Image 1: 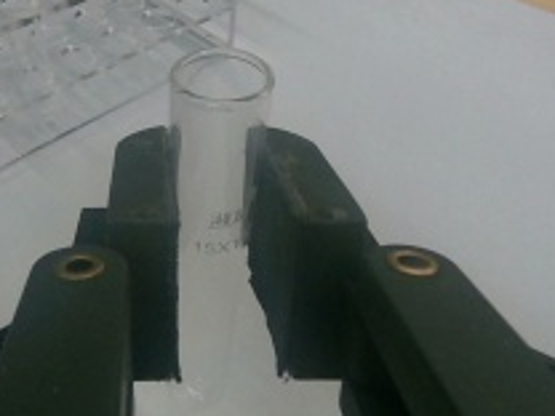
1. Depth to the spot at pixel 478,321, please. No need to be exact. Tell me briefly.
0.07 metres from the camera.
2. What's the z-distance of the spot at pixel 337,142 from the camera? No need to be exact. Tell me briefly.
It's roughly 0.28 metres from the lens.
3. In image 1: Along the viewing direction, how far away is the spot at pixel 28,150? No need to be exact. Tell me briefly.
Its depth is about 0.25 metres.
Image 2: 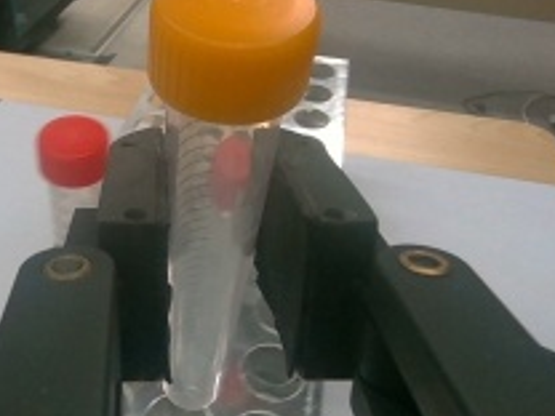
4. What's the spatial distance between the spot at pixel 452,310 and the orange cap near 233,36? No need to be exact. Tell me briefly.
0.04 metres or so.
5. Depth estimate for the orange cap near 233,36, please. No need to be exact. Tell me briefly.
Roughly 0.06 metres.
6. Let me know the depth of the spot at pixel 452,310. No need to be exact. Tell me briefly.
The spot at pixel 452,310 sits about 0.07 metres away.
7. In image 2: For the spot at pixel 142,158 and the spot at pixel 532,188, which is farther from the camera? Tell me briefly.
That would be the spot at pixel 532,188.
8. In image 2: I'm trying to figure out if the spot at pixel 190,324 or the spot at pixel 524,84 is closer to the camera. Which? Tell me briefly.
The spot at pixel 190,324 is nearer.
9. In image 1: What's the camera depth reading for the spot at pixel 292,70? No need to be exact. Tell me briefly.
I'd estimate 0.32 metres.
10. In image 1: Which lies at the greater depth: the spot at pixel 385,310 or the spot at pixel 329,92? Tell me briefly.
The farther one is the spot at pixel 329,92.
